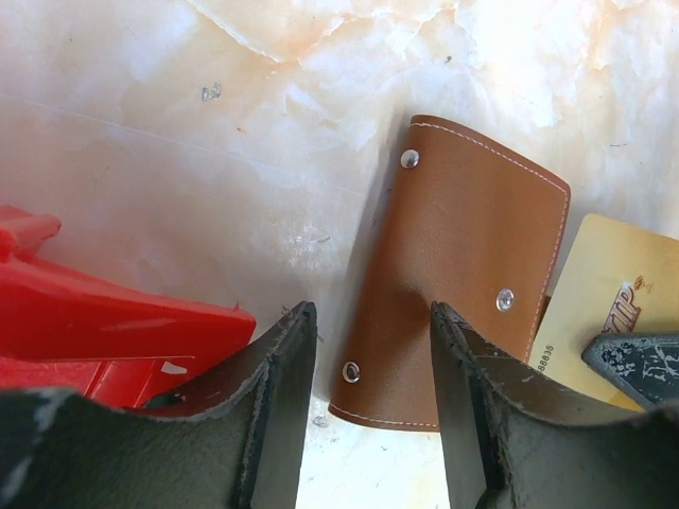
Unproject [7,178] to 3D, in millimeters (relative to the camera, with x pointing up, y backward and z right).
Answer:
(19, -119, -82)

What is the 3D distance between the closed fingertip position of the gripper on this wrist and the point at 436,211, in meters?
0.04

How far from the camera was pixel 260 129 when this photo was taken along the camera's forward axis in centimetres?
14.2

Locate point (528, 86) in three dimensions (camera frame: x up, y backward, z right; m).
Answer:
(0.069, -0.183, 0.078)

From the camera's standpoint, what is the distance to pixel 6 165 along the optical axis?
0.391 ft

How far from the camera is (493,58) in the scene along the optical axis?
6.87 inches

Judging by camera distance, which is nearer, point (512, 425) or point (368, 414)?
point (512, 425)

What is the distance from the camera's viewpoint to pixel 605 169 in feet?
0.68

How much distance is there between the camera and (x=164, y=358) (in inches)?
3.77

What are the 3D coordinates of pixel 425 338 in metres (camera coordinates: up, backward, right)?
(-0.029, -0.156, 0.030)

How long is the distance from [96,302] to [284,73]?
93 millimetres

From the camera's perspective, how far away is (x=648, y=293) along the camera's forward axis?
16.4 centimetres

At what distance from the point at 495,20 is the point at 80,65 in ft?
0.47

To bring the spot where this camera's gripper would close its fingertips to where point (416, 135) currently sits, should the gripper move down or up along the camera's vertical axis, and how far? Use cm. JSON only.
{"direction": "up", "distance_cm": 5.9}

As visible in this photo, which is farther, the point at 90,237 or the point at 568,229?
the point at 568,229

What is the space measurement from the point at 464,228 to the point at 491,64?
0.228ft

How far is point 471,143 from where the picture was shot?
154 millimetres

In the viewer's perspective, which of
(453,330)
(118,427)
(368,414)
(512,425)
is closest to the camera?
(118,427)

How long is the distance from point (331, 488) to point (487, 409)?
0.11m

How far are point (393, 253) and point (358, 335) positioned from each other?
0.096ft

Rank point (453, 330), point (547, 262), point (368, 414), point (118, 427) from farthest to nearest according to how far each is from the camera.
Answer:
1. point (547, 262)
2. point (368, 414)
3. point (453, 330)
4. point (118, 427)

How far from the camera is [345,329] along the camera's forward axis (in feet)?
0.53

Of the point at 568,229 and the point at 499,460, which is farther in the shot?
the point at 568,229

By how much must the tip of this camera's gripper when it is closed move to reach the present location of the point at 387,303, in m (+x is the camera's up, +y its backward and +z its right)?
(0.003, -0.002, 0.006)

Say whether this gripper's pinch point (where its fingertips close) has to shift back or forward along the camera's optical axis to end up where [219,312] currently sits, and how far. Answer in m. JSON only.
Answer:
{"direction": "back", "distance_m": 0.042}

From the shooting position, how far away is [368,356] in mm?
150

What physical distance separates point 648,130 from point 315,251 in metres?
0.18
